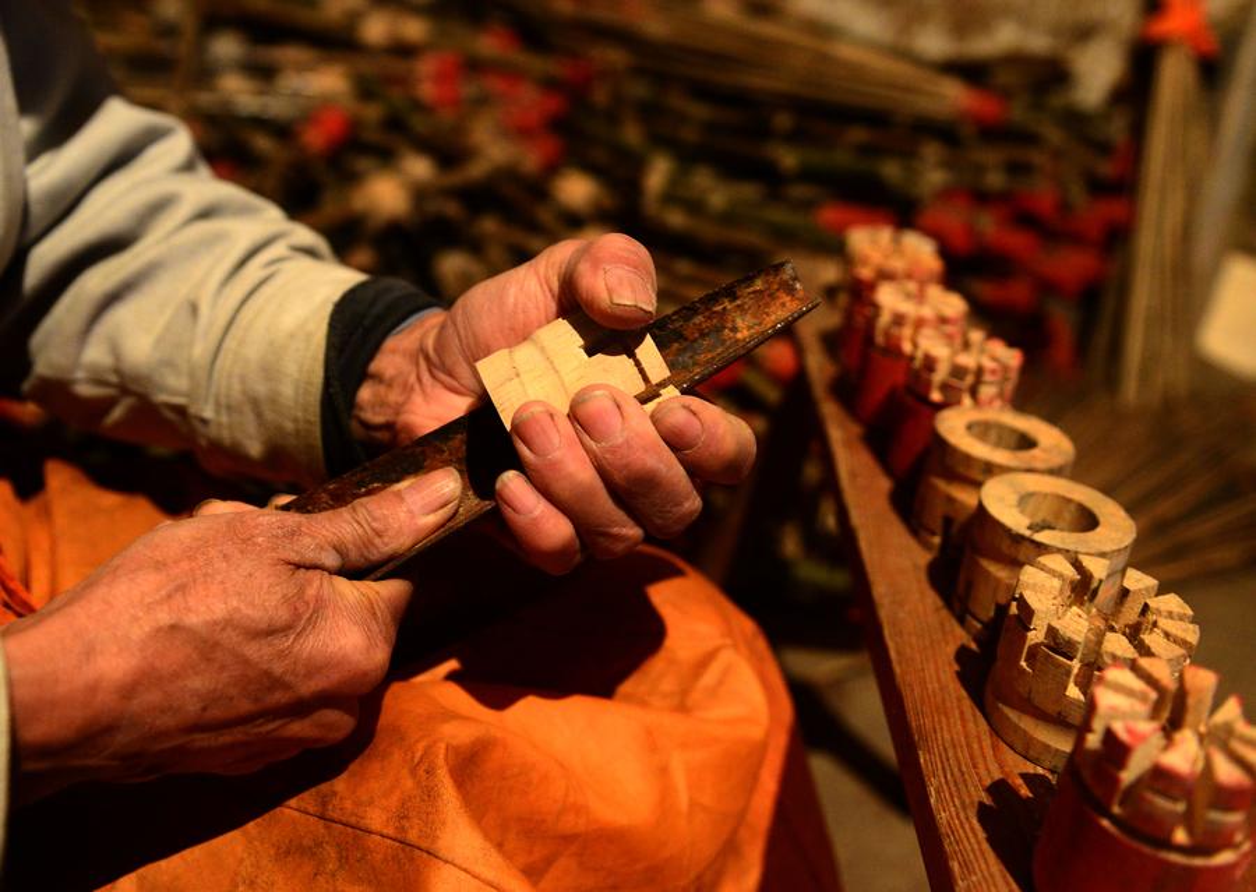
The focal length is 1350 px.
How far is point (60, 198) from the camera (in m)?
0.452
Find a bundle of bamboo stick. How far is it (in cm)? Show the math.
Position in the image: (1165, 238)
Edge pixels: (1152, 402), (1179, 45)
Apparent span = sqrt((1179 - 1152)^2 + (402 - 45)^2) = 358 px
Physical span: about 26.9 cm
Distance = focal length * physical span / apparent span = 1350 * 26.9 / 358 = 101.4 cm
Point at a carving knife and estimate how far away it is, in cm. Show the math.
Position in the image: (489, 441)
Edge pixels: (283, 508), (798, 286)
Apparent span = sqrt((798 - 283)^2 + (508 - 286)^2) = 561 px
Physical span: about 15.9 cm
Distance = focal length * physical span / apparent span = 1350 * 15.9 / 561 = 38.3 cm
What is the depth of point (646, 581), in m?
0.441
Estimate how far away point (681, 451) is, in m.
0.373
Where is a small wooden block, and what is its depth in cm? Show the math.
Position in the image: (568, 366)
Edge pixels: (480, 377), (662, 355)
Apparent span = sqrt((662 - 480)^2 + (377 - 355)^2) = 183 px
Physical span: about 5.0 cm
Distance = focal length * physical span / apparent span = 1350 * 5.0 / 183 = 36.9 cm
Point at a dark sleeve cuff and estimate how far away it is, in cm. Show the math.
Position in the image: (356, 355)
Edge pixels: (324, 466), (384, 279)
Apparent span = sqrt((384 - 324)^2 + (466 - 279)^2) = 196 px
Physical span: about 6.6 cm
Distance = focal length * physical span / apparent span = 1350 * 6.6 / 196 = 45.5 cm
